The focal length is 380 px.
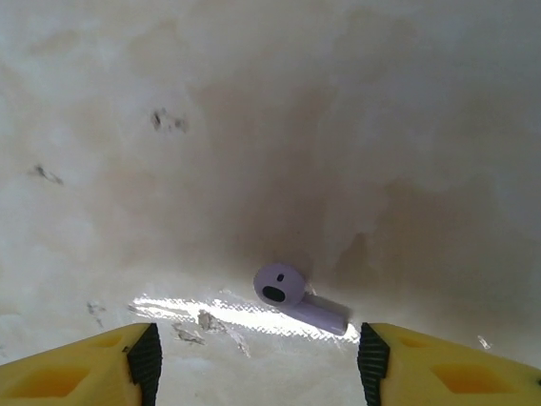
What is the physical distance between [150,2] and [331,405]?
5.65 inches

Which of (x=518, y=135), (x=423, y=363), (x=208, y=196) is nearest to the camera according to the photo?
(x=423, y=363)

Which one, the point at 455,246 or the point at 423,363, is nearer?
the point at 423,363

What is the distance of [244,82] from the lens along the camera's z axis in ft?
0.37

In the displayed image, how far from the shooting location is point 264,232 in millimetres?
121

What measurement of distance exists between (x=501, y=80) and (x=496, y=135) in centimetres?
1.4

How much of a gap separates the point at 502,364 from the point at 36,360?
8.7 centimetres

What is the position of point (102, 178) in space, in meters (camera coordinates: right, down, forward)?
(-0.060, -0.009, 0.130)

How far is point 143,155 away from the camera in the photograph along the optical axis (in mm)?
125

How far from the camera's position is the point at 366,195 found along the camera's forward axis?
11.2cm

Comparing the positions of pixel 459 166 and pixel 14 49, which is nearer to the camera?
pixel 459 166

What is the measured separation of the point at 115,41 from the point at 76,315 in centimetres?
10.3

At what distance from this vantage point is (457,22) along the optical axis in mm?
99

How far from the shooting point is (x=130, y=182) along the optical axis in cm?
12.8

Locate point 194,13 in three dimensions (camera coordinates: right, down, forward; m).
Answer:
(-0.023, -0.058, 0.114)

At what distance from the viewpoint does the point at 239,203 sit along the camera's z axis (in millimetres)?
121

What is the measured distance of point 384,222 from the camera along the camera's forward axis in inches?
4.41

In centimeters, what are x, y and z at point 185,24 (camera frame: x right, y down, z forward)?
(-2.7, -5.6, 11.5)

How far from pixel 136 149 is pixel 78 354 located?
2.84 inches

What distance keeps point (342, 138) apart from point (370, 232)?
0.095 feet

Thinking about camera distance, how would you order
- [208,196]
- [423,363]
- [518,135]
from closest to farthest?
[423,363]
[518,135]
[208,196]

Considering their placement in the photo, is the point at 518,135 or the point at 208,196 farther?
the point at 208,196

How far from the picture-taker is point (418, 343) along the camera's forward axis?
0.08 m
